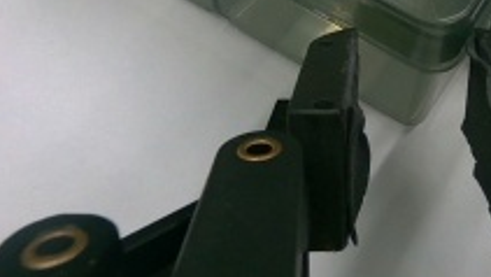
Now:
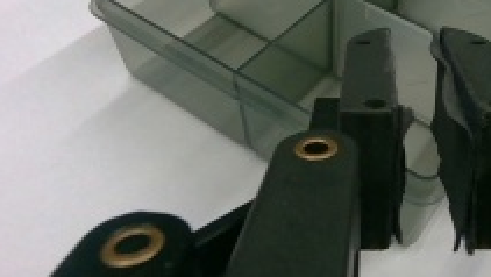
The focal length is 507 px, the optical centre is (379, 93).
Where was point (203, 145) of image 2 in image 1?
[166, 18]
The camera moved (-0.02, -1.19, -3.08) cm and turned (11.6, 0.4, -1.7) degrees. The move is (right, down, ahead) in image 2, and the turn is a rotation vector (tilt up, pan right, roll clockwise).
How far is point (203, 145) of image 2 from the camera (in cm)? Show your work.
Same point in image 1: (166, 18)
Lens distortion: small
Without the rotation = (166, 18) rotated by (-11.6, -0.4, 1.7) degrees = (165, 115)
Parallax in x = 165 - 203 = -38 px
Pixels from centre = 165 - 379 = -214 px
Depth = (focal length * move right - pixels from centre * move ahead) / parallax = (507 * (-0.02) - (-214) * (-3.08)) / (-38) = (-10.14 - 659.12) / (-38) = -669.26 / (-38) = 17.6 cm
